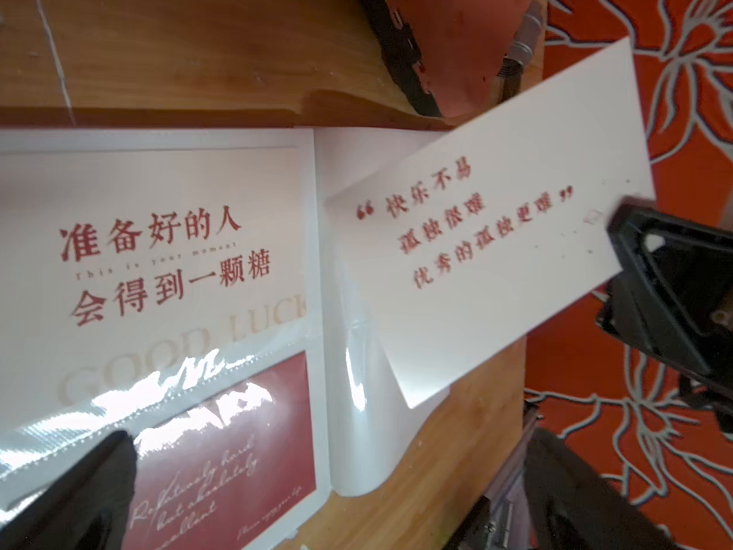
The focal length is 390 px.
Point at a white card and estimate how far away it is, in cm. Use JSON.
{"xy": [472, 231], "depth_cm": 17.2}
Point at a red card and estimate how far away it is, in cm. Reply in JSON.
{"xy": [227, 461], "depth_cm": 20.9}
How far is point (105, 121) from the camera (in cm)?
16.1
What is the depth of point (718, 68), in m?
0.471
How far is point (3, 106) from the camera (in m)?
0.138
